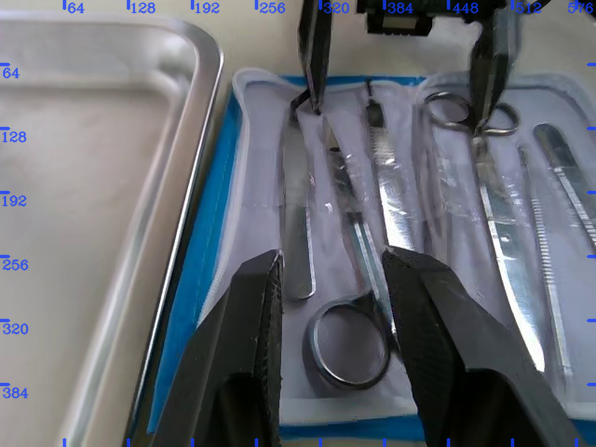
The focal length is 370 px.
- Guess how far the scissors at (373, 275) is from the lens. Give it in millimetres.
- 124 millimeters
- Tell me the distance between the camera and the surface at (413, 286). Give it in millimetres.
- 78 millimeters
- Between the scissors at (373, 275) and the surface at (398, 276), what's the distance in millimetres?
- 37 millimeters
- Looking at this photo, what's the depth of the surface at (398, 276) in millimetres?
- 88 millimeters
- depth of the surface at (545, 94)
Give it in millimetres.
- 187 millimeters
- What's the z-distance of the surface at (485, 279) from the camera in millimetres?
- 127 millimeters
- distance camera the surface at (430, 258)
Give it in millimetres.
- 86 millimeters
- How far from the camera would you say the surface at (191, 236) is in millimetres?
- 130 millimeters
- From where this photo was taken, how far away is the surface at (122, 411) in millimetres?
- 94 millimeters
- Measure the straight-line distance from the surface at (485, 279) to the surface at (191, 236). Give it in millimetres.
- 104 millimeters
